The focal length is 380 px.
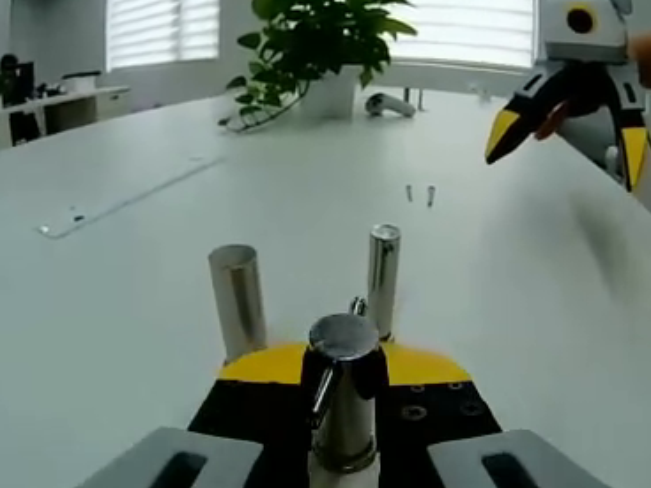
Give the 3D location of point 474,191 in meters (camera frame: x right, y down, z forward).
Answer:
(0.168, -0.055, 0.394)

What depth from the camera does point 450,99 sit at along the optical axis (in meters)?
1.373

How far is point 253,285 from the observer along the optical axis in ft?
0.471

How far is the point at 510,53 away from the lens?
1.926 metres

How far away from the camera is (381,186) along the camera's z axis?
0.411m

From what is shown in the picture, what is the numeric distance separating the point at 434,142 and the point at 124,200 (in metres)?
0.507

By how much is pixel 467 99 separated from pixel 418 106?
46.7cm

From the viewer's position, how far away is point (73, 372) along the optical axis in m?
0.152

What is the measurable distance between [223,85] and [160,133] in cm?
241.6

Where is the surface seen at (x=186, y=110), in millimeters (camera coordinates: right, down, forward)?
(-418, -383, 1003)

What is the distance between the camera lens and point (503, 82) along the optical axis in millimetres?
1987

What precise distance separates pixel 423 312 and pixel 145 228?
240 mm

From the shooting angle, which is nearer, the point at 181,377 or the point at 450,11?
the point at 181,377

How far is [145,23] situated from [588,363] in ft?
13.132

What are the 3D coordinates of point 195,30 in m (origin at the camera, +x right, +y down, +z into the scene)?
(-1.169, -1.813, 2.729)

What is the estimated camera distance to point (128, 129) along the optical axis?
75.3 cm

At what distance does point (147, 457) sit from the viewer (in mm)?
55

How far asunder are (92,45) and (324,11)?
4026 millimetres

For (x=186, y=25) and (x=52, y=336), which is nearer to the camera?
(x=52, y=336)

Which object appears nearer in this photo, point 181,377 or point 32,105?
point 181,377

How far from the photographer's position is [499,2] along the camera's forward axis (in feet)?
5.902

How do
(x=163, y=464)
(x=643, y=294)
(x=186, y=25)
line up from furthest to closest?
(x=186, y=25)
(x=643, y=294)
(x=163, y=464)

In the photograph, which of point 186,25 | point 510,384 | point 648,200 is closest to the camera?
point 510,384
